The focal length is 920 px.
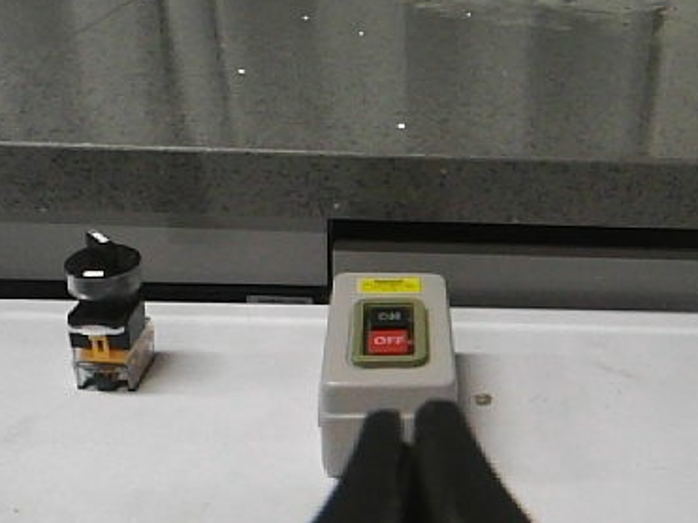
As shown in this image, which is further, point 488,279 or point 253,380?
point 488,279

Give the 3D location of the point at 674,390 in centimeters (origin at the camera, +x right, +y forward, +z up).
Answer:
(16.3, 46.1, -6.5)

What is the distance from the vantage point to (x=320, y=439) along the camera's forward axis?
0.40 m

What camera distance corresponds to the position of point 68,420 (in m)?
0.44

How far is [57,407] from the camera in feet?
1.49

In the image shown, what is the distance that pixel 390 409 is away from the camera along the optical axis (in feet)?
1.26

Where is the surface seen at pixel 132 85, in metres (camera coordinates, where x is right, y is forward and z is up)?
(-0.142, 0.617, 0.116)

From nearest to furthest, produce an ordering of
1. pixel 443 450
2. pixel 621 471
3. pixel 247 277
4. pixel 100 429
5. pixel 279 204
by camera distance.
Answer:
1. pixel 443 450
2. pixel 621 471
3. pixel 100 429
4. pixel 279 204
5. pixel 247 277

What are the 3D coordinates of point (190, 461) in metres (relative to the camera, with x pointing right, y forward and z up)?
(-0.069, 0.415, -0.087)

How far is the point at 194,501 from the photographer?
1.288 feet

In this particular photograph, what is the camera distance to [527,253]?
1.716 feet

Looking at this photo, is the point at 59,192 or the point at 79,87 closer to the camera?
the point at 59,192

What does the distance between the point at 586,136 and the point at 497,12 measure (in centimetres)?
37.1

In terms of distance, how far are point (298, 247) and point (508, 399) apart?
15.3cm

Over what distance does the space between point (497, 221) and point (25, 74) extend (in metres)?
0.35

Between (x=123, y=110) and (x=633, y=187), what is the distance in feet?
0.99

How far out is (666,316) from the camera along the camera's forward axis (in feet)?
1.73

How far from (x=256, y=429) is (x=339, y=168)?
0.480 ft

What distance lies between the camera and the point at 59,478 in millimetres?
407

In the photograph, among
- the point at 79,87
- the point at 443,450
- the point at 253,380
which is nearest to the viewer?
the point at 443,450

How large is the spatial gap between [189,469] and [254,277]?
157 millimetres

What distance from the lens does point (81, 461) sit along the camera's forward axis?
1.367 ft
